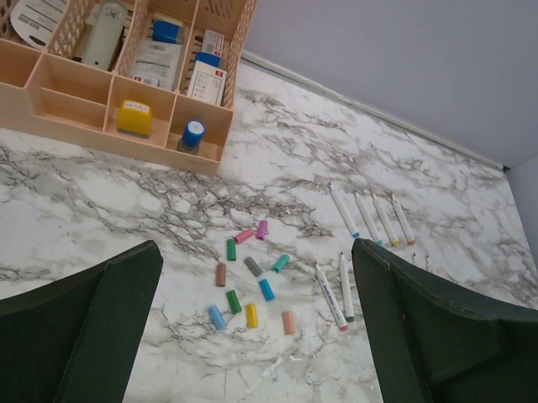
Query: which way to nudge the arm for the white pen at pixel <329, 295>, left or right
Result: right
Query: Q: lateral offset of the small blue pen cap at pixel <219, 322> from the end effector's fingertips. Give it in cm.
Result: left: 5.9cm
Query: Tell me the along-axis distance from the gripper's tips to the white pen at pixel <329, 295>. Give it in cm.
Result: 13.5cm
